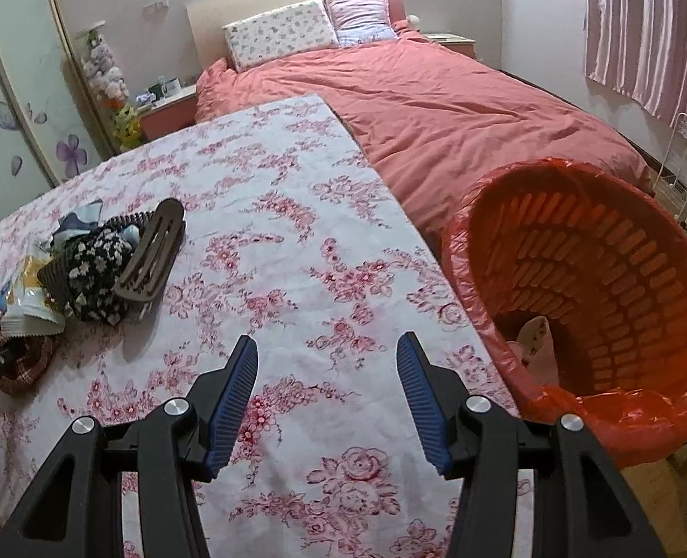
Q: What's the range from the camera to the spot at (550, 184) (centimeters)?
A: Estimated at 28.9 centimeters.
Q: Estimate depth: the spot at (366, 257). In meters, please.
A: Its depth is about 0.216 meters.
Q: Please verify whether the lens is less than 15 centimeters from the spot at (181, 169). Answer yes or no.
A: No.
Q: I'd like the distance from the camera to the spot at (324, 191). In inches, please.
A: About 10.6 inches from the camera.
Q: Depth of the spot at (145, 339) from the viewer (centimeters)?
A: Around 18.9 centimeters.
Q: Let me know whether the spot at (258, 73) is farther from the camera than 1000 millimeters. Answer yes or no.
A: Yes.
